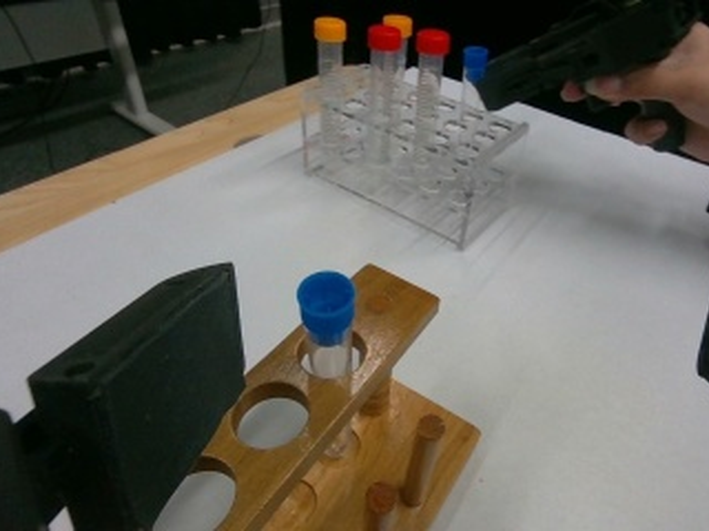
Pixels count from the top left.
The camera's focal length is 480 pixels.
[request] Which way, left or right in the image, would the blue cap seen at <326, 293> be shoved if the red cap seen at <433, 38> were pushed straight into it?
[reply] left
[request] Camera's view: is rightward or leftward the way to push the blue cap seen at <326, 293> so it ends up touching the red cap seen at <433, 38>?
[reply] rightward
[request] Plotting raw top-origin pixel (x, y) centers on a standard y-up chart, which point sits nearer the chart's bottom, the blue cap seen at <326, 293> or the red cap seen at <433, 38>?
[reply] the red cap
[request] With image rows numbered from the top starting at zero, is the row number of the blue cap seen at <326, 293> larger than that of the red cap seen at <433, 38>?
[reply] yes
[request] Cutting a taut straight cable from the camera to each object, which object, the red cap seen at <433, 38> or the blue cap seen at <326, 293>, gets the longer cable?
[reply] the red cap
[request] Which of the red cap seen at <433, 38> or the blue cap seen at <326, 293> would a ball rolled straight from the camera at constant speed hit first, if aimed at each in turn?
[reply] the blue cap
